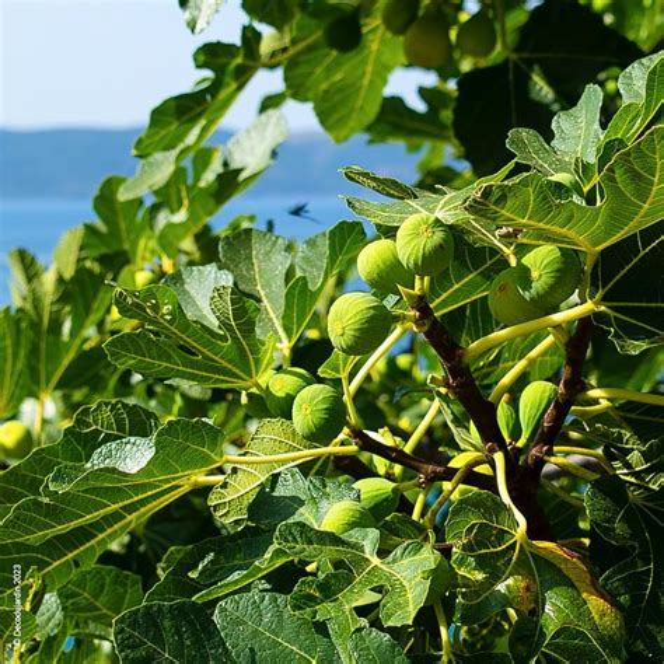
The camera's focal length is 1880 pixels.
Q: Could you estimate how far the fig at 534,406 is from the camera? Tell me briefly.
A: 1.28 m from the camera.
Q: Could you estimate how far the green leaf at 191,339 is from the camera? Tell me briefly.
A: 1.32 m from the camera.
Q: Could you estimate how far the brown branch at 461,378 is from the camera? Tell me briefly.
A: 1.18 m from the camera.
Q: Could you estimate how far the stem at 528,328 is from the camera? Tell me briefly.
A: 1.16 m from the camera.
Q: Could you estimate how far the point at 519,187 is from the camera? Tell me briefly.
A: 1.08 m from the camera.
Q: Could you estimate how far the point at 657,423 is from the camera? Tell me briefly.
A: 1.27 m from the camera.
